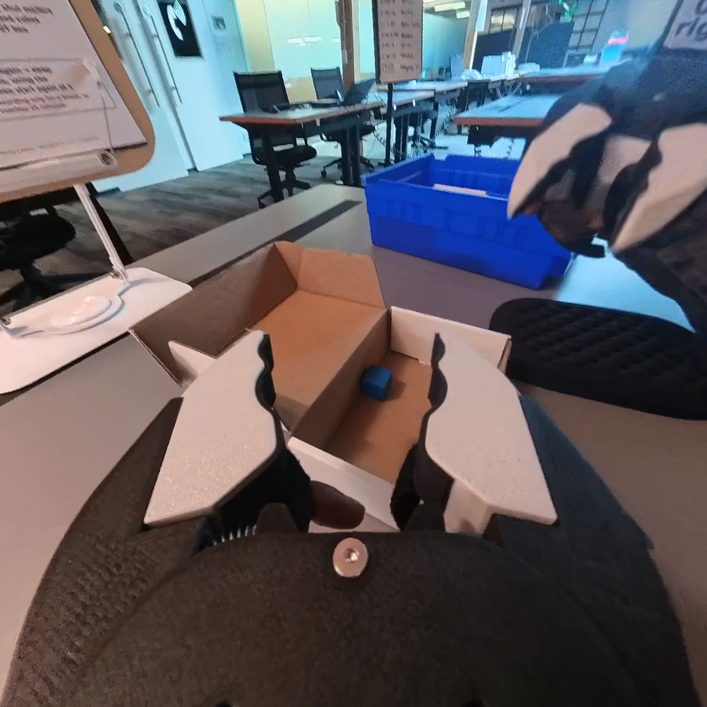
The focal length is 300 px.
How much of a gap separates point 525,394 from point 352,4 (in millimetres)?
4996

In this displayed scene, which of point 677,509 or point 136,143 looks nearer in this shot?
point 677,509

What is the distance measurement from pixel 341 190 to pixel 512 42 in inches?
255.02

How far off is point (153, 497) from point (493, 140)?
197.9 cm

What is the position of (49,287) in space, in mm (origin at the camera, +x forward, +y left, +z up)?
(1622, 1660, 361)

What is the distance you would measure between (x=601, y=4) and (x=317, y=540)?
270.94 inches

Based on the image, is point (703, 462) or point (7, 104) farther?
point (7, 104)

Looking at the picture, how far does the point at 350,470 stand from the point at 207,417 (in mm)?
100

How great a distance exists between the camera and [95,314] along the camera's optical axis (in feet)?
1.210

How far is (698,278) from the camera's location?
23.3 centimetres

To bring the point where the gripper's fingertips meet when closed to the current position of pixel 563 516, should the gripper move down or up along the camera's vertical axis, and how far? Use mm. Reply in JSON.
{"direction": "down", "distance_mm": 42}

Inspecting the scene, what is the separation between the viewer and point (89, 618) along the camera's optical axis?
0.046 meters

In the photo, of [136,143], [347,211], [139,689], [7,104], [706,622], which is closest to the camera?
[139,689]

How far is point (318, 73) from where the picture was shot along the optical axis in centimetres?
326.6

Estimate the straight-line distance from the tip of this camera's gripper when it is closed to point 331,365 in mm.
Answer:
84

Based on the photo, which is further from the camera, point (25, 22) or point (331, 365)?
point (25, 22)

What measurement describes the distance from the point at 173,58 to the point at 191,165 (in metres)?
1.136

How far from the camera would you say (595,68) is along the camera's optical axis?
139.53 inches

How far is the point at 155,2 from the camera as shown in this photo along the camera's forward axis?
11.150 ft

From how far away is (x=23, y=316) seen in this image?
0.382 meters

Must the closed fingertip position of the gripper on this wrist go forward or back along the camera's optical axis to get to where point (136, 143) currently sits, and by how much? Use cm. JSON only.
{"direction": "forward", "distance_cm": 19.7}

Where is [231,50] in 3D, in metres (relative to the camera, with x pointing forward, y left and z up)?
(4.264, 1.749, 4.353)

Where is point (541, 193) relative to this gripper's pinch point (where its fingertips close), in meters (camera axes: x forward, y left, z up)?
(0.030, -0.110, 0.084)

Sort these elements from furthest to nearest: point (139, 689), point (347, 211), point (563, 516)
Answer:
1. point (347, 211)
2. point (563, 516)
3. point (139, 689)

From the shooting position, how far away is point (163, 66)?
363.2 centimetres

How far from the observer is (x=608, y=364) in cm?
25.4

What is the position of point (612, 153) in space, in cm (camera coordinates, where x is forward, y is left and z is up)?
(19.6, -17.0, 13.2)
